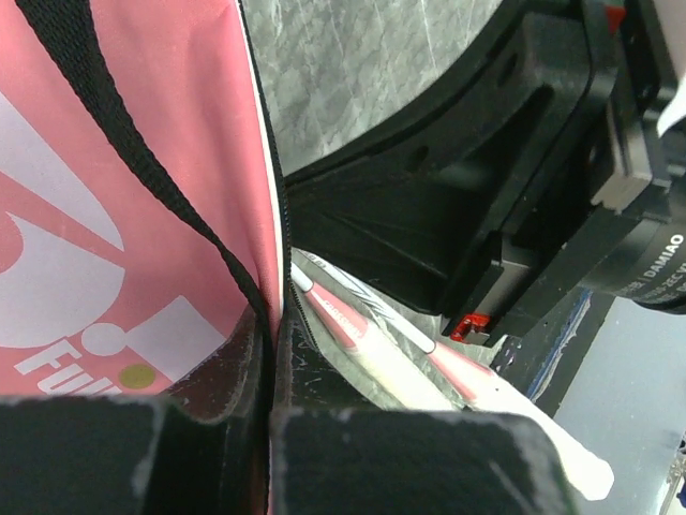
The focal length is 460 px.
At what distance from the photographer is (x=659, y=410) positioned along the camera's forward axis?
0.662 meters

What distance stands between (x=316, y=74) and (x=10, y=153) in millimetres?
159

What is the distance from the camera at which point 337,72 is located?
260 mm

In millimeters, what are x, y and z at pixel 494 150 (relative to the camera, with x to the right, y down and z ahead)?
(39, -28, 124)

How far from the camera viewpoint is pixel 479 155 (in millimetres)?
125

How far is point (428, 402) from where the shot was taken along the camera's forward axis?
0.312 metres

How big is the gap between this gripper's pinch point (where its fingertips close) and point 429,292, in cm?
5.6

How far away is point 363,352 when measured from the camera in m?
0.273

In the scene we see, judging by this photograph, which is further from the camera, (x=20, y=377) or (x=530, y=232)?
(x=20, y=377)

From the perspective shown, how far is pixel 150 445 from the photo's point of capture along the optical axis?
33 mm

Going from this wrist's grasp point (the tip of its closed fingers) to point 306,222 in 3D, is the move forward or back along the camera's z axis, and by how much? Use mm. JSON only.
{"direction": "forward", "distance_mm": 23}

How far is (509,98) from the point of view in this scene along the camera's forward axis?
10.3 centimetres

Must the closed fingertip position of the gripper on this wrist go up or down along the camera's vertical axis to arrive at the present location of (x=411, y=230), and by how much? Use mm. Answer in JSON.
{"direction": "up", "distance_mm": 28}

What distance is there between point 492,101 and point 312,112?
15.8 cm

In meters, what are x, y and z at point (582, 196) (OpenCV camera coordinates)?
(0.055, -0.014, 0.112)

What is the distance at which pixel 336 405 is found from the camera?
75 millimetres

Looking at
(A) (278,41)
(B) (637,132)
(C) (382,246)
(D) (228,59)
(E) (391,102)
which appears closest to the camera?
(B) (637,132)

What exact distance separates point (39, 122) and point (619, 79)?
16.6cm

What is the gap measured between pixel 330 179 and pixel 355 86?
13.7cm

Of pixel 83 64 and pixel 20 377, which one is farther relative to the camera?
pixel 20 377

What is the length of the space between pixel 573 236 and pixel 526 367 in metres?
0.352

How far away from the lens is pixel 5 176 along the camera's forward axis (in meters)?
0.145

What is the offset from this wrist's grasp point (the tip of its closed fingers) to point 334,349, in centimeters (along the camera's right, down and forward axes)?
(1.5, 3.6, 13.0)

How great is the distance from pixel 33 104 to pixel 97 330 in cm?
8.5

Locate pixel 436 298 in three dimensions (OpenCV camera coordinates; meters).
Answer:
(0.033, 0.015, 0.168)

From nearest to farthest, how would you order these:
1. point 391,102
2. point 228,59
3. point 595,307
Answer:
1. point 228,59
2. point 391,102
3. point 595,307
